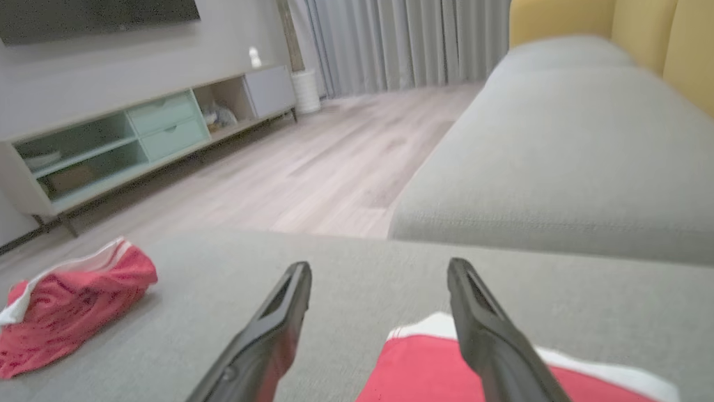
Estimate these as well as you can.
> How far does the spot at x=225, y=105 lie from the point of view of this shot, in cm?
That's 279.2 cm.
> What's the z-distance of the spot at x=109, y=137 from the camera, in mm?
Roughly 2076 mm.
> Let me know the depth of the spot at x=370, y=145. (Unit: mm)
Estimated at 2122 mm.
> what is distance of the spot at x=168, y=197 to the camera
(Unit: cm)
It's roughly 200.8 cm from the lens.
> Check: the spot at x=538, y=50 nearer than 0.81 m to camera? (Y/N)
N.
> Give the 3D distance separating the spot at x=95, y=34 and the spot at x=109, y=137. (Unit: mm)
Looks like 551 mm.
